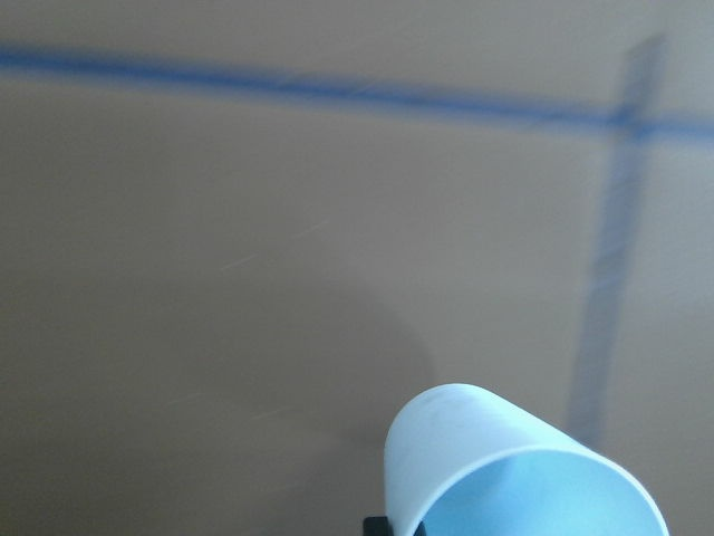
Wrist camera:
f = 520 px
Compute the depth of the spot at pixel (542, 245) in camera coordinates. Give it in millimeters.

Approximately 262 millimeters.

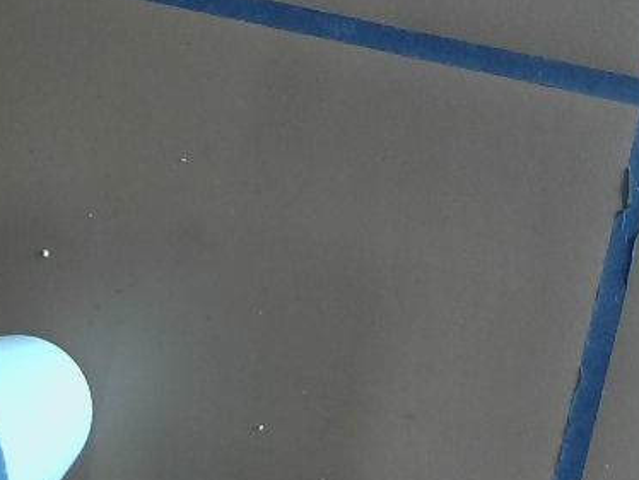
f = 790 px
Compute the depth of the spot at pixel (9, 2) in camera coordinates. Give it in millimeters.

Approximately 308 millimeters.

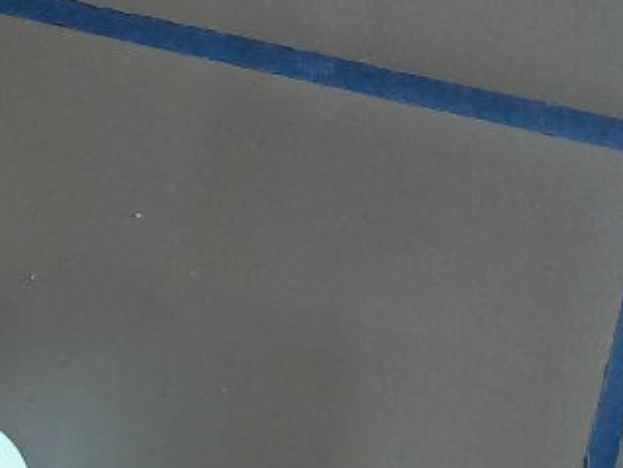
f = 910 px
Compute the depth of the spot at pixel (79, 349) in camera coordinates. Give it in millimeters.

Approximately 311 millimeters.

